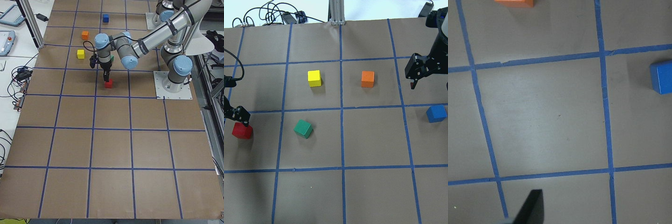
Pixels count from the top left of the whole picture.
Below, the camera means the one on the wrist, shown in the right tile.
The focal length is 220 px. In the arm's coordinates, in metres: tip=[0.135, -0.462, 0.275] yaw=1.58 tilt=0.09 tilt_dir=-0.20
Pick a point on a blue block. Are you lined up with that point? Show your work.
Blue block: pixel (669, 76)
Where the gripper would land: (601, 114)
Offset right in the image: about 0.113 m
Offset up in the image: about 0.075 m
Image right, in the arm's axes = (cos(yaw), sin(yaw)) = (cos(1.58), sin(1.58)) = (-0.009, 1.000)
Image up, in the arm's axes = (-sin(yaw), cos(yaw)) = (-1.000, -0.009)
Move = offset right * image right + offset up * image up = 0.113 * (-0.009, 1.000) + 0.075 * (-1.000, -0.009) = (-0.076, 0.112) m
Goal = tip + move = (0.135, -0.462) + (-0.076, 0.112) = (0.059, -0.350) m
Distance to move = sqrt((-0.076)^2 + 0.112^2) = 0.135 m
Lined up (within 0.02 m)? 0.135 >= 0.02, so no
